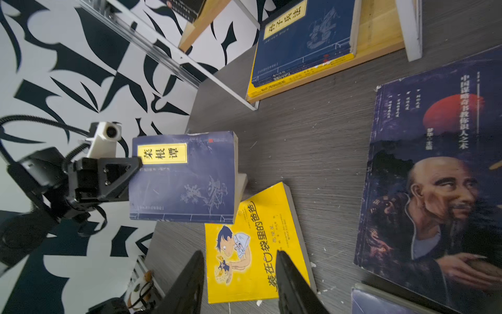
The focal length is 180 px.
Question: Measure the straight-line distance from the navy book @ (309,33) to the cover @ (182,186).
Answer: roughly 31.0 centimeters

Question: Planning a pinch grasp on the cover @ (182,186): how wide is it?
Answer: roughly 16.9 centimeters

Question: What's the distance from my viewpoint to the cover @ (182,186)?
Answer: roughly 29.3 centimeters

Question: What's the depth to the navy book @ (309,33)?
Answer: roughly 28.0 centimeters

